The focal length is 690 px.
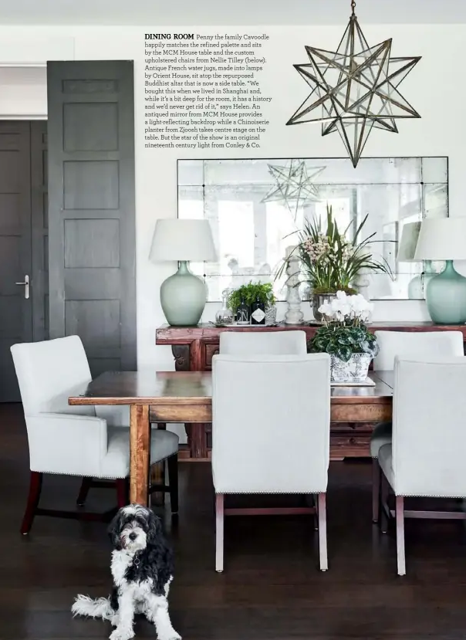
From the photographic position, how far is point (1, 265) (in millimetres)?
6380

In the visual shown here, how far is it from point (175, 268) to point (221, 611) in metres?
2.84

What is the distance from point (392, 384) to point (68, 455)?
1469 mm

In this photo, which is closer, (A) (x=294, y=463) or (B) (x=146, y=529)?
(B) (x=146, y=529)

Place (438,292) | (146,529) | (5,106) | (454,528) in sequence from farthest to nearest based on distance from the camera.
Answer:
1. (5,106)
2. (438,292)
3. (454,528)
4. (146,529)

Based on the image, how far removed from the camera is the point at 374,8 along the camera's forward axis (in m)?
4.43

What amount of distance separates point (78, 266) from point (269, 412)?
2.55m

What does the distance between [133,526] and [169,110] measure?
3.37 meters

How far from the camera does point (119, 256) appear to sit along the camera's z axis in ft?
15.7

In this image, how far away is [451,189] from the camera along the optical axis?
478 centimetres

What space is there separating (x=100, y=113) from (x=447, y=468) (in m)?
3.37

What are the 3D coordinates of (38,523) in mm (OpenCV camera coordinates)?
(-929, 975, 3285)

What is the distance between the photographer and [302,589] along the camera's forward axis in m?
2.55

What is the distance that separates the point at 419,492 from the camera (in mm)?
2687

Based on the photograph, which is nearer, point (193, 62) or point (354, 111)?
point (354, 111)

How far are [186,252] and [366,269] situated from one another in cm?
129

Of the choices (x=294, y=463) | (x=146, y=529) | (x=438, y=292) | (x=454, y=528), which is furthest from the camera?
(x=438, y=292)

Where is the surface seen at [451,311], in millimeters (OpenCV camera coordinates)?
(1401, -54, 4394)

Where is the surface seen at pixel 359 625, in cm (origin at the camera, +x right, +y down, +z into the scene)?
(42, 101, 227)

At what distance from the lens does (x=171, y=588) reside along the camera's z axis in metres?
2.56

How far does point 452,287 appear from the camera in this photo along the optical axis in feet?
14.3

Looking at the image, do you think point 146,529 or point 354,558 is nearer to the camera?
point 146,529

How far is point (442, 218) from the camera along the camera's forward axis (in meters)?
4.26
